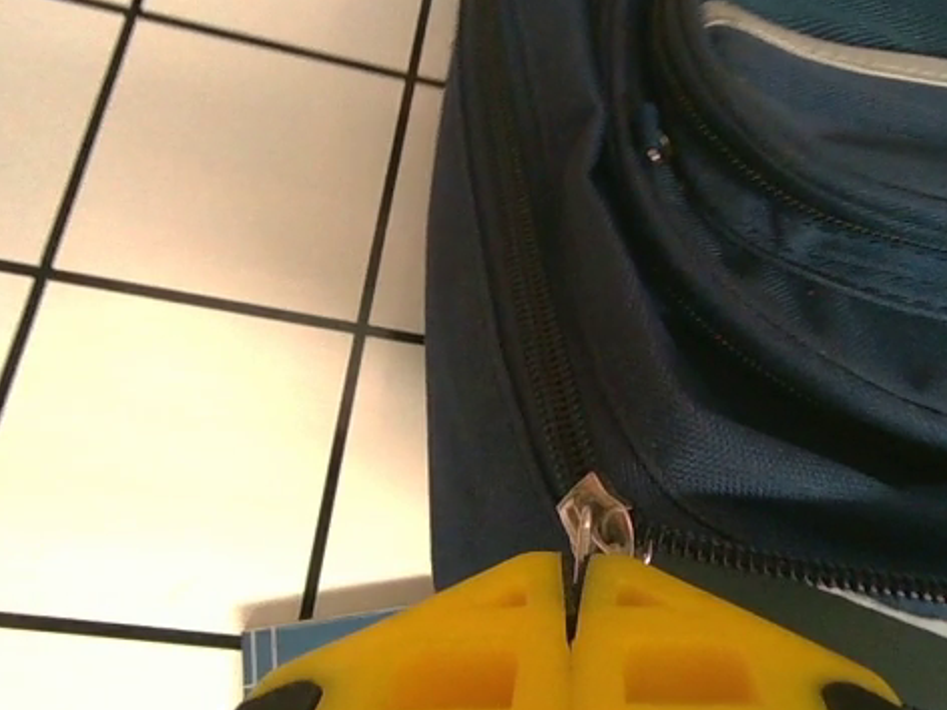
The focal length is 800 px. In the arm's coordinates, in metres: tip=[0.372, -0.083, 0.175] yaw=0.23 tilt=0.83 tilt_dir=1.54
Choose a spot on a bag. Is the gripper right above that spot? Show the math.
Bag: pixel (835, 181)
Going straight down, the gripper lands at: (414, 587)
Error right in the image ≈ 0.077 m
Error up in the image ≈ 0.087 m
Image right, in the arm's axes = (cos(yaw), sin(yaw)) = (cos(0.23), sin(0.23)) = (0.974, 0.228)
Image up, in the arm's axes = (-sin(yaw), cos(yaw)) = (-0.228, 0.974)
Move = error right × image right + error up × image up = 0.077 × (0.974, 0.228) + 0.087 × (-0.228, 0.974) = (0.055, 0.102) m
New position = tip + move = (0.372, -0.083) + (0.055, 0.102) = (0.427, 0.019) m
Length of the move = √(0.055² + 0.102²) = 0.116 m
Lined up (within 0.02 m)? 0.116 ≥ 0.02, so no
